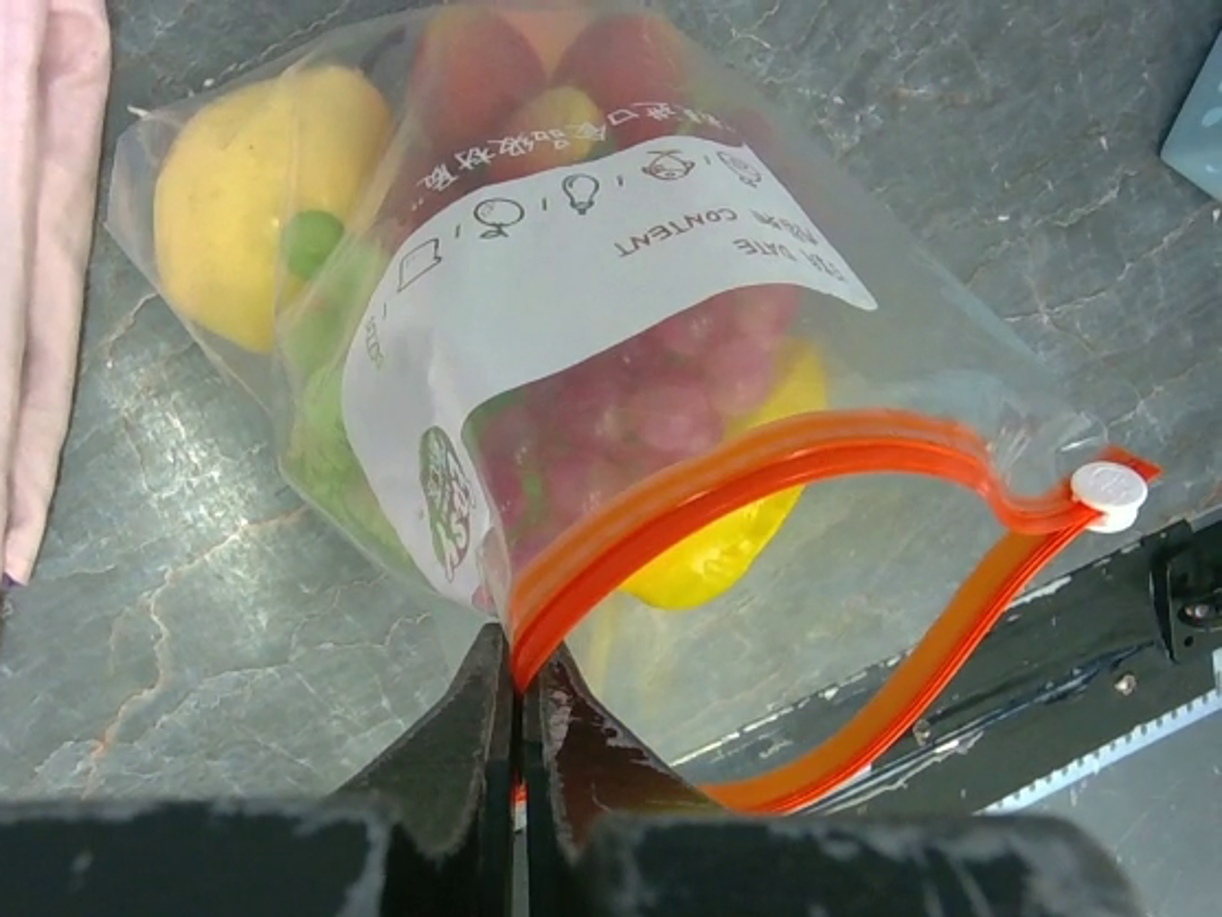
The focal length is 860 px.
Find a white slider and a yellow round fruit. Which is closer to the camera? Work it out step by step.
White slider: pixel (1109, 494), depth ≈ 19.3 cm
Yellow round fruit: pixel (257, 172), depth ≈ 22.6 cm
Compare the depths: 19.3 < 22.6
Closer: white slider
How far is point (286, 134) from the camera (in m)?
0.23
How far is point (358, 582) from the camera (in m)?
0.35
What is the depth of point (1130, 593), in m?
0.46
